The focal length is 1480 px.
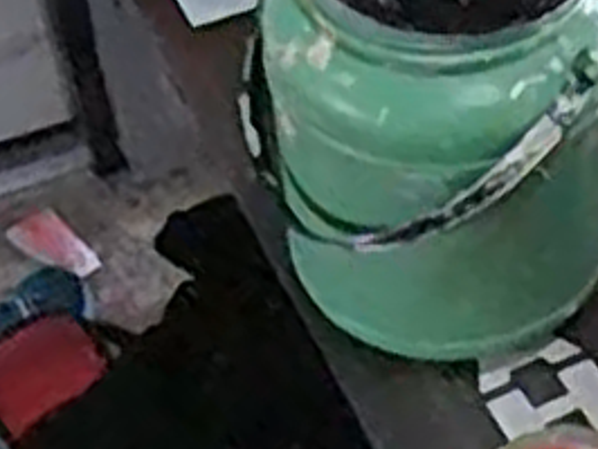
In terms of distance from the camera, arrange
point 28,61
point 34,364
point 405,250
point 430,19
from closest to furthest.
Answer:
1. point 430,19
2. point 405,250
3. point 34,364
4. point 28,61

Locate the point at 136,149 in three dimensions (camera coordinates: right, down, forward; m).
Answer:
(-0.237, -0.110, 2.208)

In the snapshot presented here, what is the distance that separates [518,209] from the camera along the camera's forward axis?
2.068ft

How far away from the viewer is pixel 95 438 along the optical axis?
1240 mm

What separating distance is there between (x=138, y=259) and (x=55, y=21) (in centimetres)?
35.9

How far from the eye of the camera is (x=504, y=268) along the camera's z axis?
2.174 ft

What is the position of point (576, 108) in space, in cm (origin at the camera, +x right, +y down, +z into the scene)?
(11.4, -4.8, 60.5)

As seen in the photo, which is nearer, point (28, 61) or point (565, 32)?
point (565, 32)

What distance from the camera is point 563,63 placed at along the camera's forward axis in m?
0.604

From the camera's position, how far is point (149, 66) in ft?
7.115

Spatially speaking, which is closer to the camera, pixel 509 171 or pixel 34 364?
pixel 509 171

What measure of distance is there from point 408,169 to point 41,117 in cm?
162.1

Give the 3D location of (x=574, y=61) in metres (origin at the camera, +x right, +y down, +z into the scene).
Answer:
(0.113, -0.067, 0.603)

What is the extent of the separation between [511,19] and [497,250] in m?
0.109

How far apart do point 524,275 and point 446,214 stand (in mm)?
79

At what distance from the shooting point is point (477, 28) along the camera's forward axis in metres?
0.594

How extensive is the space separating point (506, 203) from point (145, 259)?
1590 mm

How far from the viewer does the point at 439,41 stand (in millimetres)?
598

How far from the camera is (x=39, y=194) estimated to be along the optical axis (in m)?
2.189

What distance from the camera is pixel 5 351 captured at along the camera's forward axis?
1.212 m

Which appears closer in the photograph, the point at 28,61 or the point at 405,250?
the point at 405,250

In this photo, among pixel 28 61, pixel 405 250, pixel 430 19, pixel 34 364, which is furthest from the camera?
pixel 28 61
